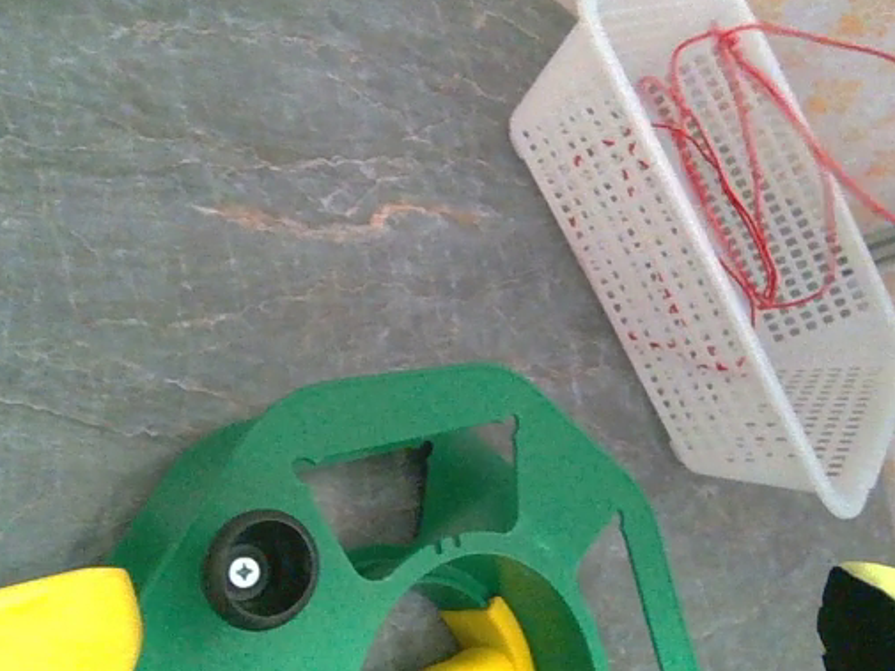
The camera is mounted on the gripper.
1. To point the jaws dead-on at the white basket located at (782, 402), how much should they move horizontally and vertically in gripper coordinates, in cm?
16.9 cm to the right; 12.3 cm down
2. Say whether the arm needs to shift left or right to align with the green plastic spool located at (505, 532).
right
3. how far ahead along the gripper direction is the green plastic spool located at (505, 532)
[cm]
about 14.3 cm
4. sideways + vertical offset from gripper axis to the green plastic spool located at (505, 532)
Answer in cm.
1.3 cm to the right; 11.2 cm down
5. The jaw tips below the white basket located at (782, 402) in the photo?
yes
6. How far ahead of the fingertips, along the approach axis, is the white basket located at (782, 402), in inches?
about 10.3 in
